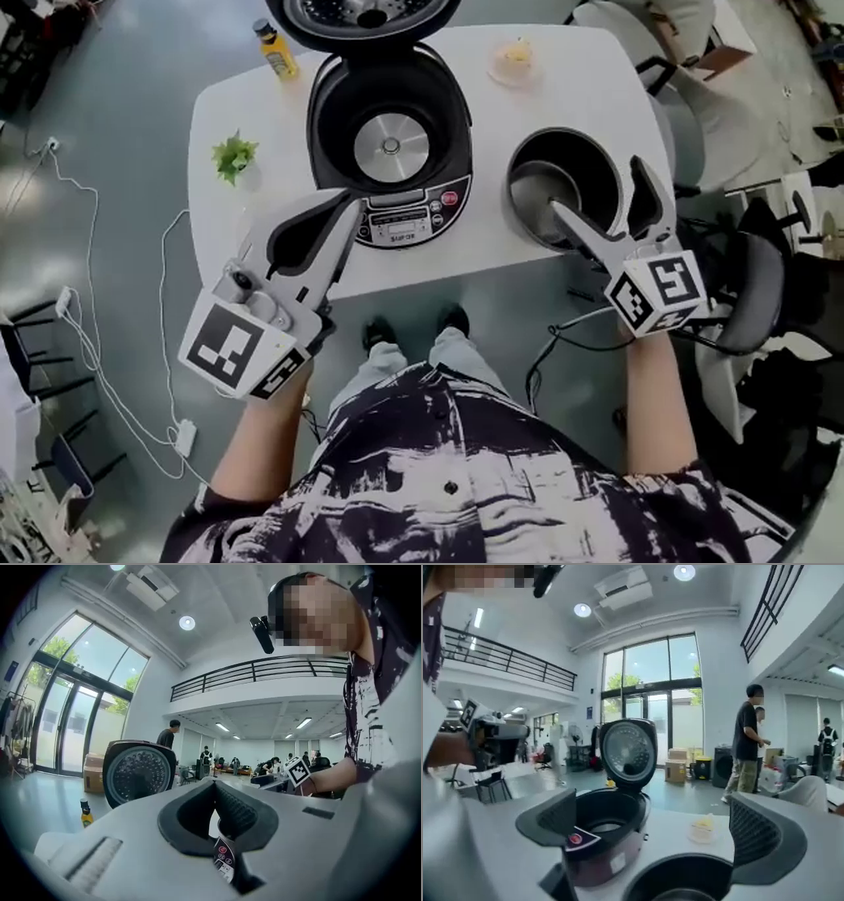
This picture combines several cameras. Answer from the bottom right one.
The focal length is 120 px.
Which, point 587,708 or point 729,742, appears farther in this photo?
point 587,708

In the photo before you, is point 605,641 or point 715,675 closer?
point 715,675

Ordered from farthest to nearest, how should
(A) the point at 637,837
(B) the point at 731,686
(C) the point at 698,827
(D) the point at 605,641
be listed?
(D) the point at 605,641
(B) the point at 731,686
(C) the point at 698,827
(A) the point at 637,837

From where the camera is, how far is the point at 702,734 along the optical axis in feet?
10.20

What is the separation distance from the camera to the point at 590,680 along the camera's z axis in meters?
4.58

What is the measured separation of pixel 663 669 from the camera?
3607 mm

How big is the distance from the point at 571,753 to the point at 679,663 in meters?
4.79

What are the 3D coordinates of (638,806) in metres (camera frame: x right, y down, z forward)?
(0.012, 0.238, 0.362)

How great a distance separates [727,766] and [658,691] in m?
2.82

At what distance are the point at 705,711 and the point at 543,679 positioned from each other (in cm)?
528.1

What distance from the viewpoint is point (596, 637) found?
3883mm

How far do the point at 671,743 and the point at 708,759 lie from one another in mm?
1194

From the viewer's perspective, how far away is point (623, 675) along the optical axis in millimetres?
4242

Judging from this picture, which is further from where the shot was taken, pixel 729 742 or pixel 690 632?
pixel 690 632

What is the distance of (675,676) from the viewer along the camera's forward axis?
135.52 inches

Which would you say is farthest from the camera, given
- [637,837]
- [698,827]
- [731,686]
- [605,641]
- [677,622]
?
[605,641]

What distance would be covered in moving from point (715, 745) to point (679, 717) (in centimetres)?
132.1

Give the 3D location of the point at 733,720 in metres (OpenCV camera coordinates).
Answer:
(2.509, -0.333, 2.501)

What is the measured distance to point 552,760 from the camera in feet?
16.48

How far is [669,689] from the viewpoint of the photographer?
3475 millimetres

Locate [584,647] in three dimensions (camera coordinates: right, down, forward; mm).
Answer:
(-2103, -3481, 4373)

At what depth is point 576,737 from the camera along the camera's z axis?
386.2 centimetres

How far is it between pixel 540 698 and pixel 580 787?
10.496 ft
